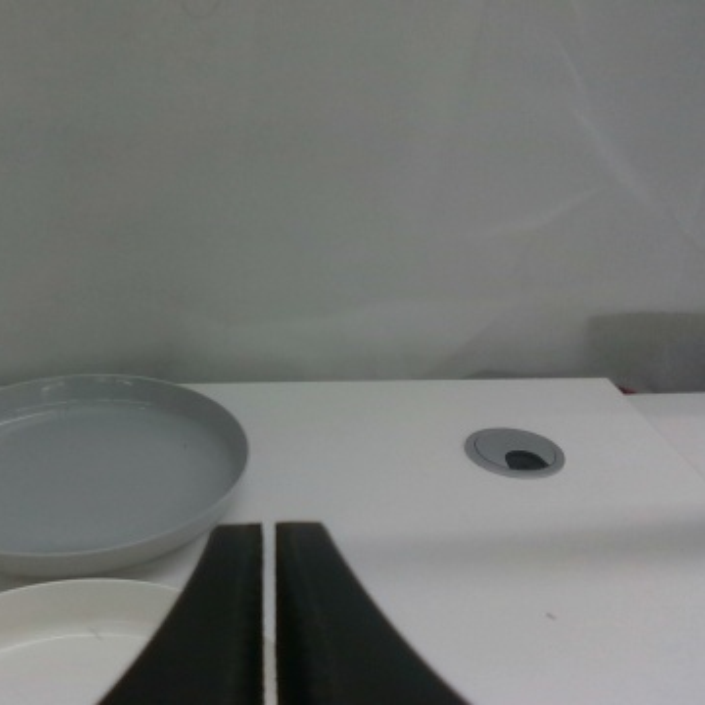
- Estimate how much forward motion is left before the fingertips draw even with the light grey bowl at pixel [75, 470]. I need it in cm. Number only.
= 33.9
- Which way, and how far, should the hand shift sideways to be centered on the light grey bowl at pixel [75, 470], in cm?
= left 10.0
